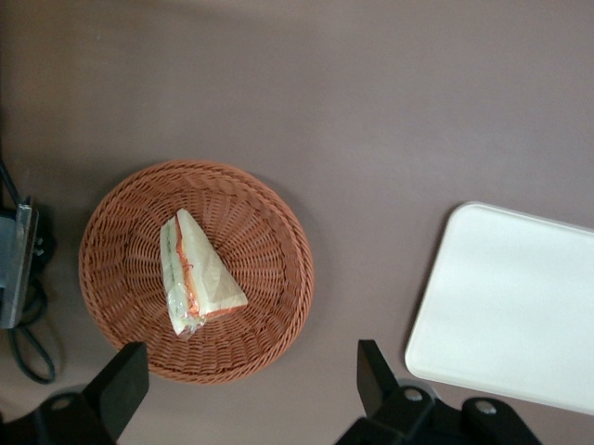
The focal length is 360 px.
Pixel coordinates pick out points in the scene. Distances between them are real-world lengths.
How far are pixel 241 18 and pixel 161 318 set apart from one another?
1.347ft

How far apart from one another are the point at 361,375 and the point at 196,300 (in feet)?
0.91

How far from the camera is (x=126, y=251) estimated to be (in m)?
0.48

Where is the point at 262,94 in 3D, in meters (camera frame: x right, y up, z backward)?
(-0.048, 0.170, -0.458)

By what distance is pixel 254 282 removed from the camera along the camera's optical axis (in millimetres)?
489

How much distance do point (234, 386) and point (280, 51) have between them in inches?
18.73

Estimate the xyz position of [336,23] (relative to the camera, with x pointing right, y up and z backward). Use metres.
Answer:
(0.046, 0.253, -0.443)

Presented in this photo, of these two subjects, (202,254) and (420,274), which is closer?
(202,254)

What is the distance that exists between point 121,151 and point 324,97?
0.28 m

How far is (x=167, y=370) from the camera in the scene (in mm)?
476

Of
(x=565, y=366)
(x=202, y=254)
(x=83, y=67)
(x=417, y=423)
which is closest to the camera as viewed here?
(x=417, y=423)

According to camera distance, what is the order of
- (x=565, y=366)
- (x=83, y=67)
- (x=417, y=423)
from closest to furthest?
1. (x=417, y=423)
2. (x=83, y=67)
3. (x=565, y=366)

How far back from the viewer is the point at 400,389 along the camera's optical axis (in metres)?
0.11

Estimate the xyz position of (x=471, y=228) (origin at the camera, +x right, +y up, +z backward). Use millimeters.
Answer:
(235, -2, -492)

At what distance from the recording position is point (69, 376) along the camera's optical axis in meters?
0.54

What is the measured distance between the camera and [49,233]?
19.28 inches

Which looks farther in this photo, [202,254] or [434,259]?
[434,259]

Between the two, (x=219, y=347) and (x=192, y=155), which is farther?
(x=219, y=347)

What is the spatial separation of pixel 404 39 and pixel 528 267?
0.35 metres

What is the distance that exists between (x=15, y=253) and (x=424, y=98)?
1.732 ft

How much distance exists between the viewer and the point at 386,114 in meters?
0.47

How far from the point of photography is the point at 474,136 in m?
0.47

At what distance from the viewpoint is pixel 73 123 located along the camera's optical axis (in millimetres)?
464
